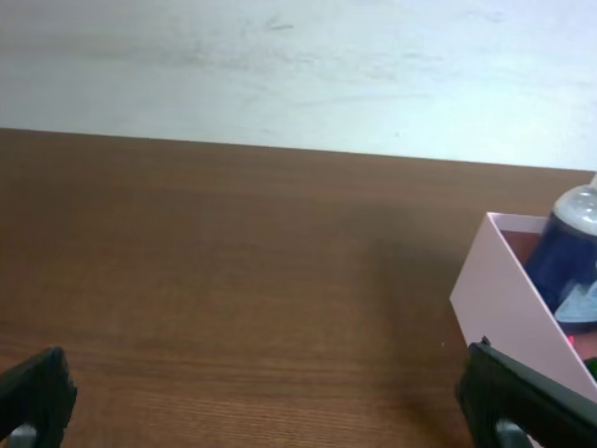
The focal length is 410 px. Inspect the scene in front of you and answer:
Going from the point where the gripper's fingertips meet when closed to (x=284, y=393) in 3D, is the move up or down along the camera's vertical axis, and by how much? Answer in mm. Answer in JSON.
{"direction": "down", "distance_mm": 82}

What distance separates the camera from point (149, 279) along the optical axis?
0.357 m

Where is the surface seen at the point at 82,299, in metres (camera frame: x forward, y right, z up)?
(0.328, -0.183, -0.064)

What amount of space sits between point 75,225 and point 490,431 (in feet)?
1.415

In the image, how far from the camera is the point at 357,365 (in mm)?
302

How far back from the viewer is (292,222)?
45.7cm

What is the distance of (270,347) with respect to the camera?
308 millimetres

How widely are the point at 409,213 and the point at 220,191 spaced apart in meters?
0.232

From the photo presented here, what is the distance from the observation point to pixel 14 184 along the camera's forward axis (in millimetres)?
474

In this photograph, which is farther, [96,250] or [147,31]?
[147,31]

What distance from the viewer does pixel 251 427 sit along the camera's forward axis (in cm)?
25.4

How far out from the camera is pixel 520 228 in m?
0.328

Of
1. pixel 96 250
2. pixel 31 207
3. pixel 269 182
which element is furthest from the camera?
pixel 269 182

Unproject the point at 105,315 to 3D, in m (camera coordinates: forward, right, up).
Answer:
(0.317, -0.157, -0.074)

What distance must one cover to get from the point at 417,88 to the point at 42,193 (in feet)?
1.678

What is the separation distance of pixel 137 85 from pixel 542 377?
2.045ft

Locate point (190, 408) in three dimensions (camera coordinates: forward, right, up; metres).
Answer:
(0.259, -0.071, -0.121)

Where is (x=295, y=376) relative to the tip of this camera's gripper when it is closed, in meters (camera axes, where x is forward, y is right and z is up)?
(0.193, 0.005, -0.075)

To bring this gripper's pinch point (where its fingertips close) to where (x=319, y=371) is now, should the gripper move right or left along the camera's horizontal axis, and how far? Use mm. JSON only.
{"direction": "right", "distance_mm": 22}

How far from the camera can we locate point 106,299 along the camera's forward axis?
33.1 cm

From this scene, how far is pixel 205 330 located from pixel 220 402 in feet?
0.212

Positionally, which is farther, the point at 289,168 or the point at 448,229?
the point at 289,168

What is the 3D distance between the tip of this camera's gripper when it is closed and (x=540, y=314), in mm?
208

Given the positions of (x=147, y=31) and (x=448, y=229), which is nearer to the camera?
(x=448, y=229)

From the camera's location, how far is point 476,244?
331mm

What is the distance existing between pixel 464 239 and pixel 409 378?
0.702ft

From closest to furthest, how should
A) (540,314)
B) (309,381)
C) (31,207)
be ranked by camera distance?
1. (540,314)
2. (309,381)
3. (31,207)
